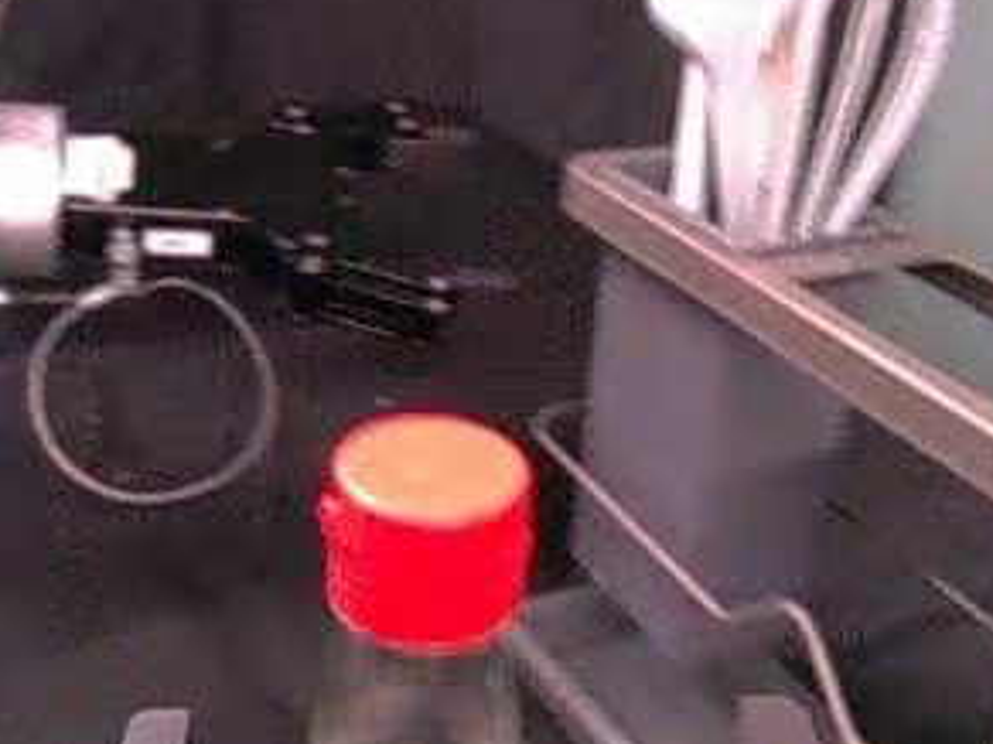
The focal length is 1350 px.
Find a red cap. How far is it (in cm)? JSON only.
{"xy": [431, 489], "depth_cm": 19.2}
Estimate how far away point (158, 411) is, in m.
0.536
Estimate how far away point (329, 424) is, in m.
0.535
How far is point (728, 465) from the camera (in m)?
0.330
